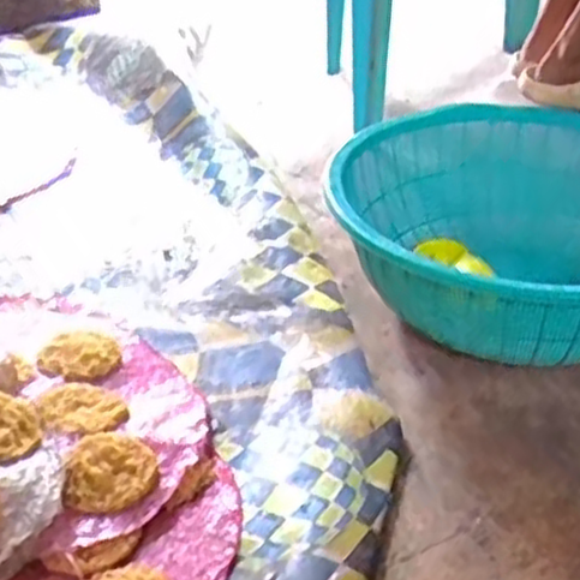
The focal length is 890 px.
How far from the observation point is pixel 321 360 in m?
0.893

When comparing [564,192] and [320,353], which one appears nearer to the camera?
[320,353]

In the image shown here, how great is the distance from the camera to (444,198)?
3.693ft

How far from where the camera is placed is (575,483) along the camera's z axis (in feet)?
2.455

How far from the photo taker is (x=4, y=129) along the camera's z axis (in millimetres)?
1390

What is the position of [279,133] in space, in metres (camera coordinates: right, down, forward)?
(-0.014, -0.235, 1.379)

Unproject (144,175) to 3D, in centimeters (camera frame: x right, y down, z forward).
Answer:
(-19.4, -15.3, 124.9)

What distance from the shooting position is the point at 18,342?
0.890 meters

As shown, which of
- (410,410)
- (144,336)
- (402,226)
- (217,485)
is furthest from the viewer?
(402,226)

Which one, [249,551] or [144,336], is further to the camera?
[144,336]

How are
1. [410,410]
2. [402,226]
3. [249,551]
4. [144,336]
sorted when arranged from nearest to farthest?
[249,551] → [410,410] → [144,336] → [402,226]

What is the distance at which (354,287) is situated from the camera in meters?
1.008

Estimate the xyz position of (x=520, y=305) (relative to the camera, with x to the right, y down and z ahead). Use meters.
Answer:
(0.208, 0.014, 0.790)

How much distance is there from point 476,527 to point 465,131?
54.6cm

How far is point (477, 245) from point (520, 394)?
31.2 cm

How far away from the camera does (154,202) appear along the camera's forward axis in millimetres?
1181

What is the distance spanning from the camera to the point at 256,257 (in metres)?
1.058

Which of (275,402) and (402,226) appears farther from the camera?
(402,226)

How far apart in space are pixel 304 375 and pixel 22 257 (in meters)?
0.396

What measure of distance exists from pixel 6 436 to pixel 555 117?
0.719 m

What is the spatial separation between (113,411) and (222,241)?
1.125 feet

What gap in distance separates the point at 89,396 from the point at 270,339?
0.200 m

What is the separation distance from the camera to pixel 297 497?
2.381 feet
